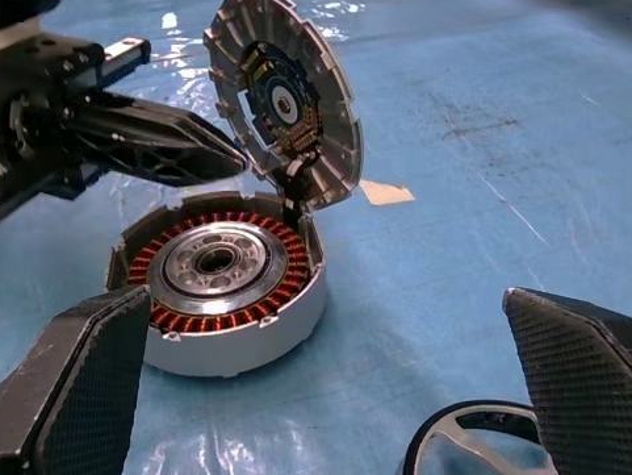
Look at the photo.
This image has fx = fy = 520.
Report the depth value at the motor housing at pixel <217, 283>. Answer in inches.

~8.2in

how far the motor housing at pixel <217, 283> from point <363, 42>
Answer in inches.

~13.9in

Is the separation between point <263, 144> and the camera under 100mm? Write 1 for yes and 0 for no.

0

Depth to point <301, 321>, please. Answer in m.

~0.199m

